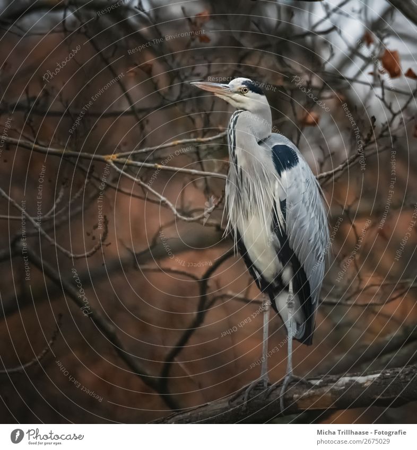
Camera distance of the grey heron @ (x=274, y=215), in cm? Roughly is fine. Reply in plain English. In camera coordinates, the grey heron @ (x=274, y=215) has a depth of 212 centimeters.
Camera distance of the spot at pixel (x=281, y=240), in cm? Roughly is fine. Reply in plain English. In camera coordinates, the spot at pixel (x=281, y=240) has a depth of 213 centimeters.
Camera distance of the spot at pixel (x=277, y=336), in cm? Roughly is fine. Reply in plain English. In camera coordinates, the spot at pixel (x=277, y=336) has a depth of 216 centimeters.
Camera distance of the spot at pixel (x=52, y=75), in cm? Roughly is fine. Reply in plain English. In camera coordinates, the spot at pixel (x=52, y=75) has a depth of 213 centimeters.
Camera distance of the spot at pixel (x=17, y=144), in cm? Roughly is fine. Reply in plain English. In camera coordinates, the spot at pixel (x=17, y=144) has a depth of 213 centimeters.
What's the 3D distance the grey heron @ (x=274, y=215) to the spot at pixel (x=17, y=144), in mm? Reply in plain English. Going straight from the grey heron @ (x=274, y=215) to the spot at pixel (x=17, y=144) covers 646 millimeters.
